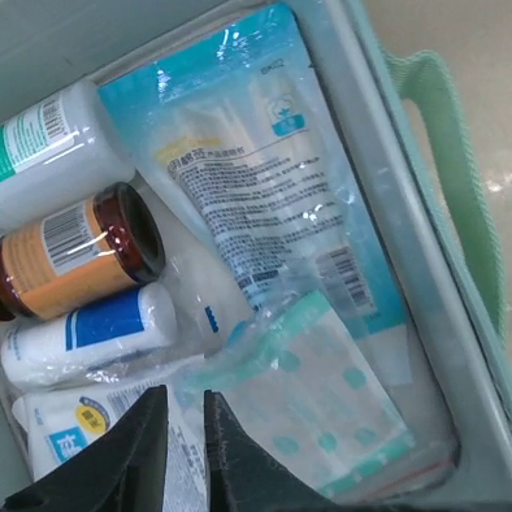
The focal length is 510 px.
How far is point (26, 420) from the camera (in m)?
0.248
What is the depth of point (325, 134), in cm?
21.1
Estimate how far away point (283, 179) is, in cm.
21.4
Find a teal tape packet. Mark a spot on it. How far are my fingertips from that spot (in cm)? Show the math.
Where the fingertips would meet: pixel (184, 399), depth: about 14.8 cm
Teal tape packet: pixel (225, 126), depth: about 22.0 cm
Forward = object depth - fingertip depth = 22.0 - 14.8 = 7.2 cm
Right of the fingertips: about 1.4 cm
Down from the fingertips: about -10.7 cm
Total distance = sqrt(forward^2 + right^2 + down^2) = sqrt(7.2^2 + 1.4^2 + (-10.7)^2) = 13.0 cm
